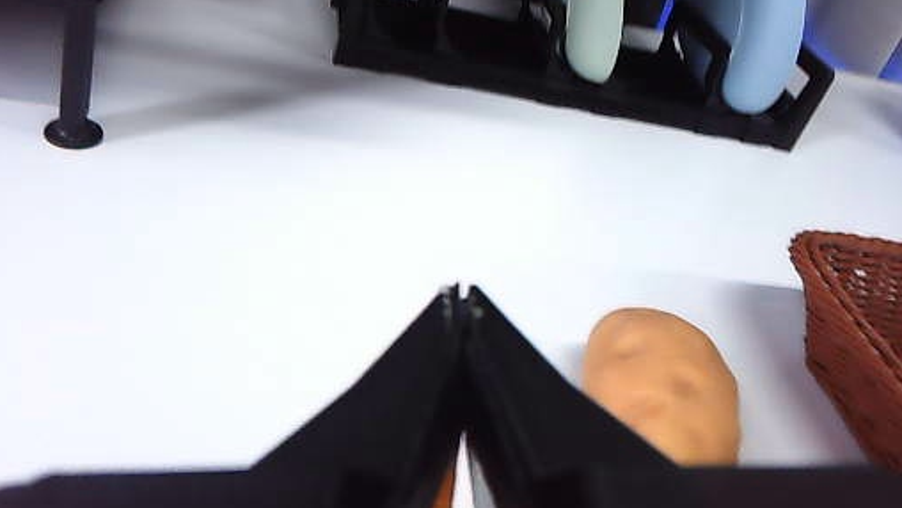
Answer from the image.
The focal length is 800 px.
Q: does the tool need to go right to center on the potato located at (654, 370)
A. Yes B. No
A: A. Yes
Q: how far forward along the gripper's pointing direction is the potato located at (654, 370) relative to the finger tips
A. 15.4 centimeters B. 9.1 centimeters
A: A. 15.4 centimeters
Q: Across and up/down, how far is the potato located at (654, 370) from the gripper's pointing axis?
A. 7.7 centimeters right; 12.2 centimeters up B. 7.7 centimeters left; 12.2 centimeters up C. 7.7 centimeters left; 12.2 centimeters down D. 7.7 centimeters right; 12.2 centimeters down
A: D. 7.7 centimeters right; 12.2 centimeters down
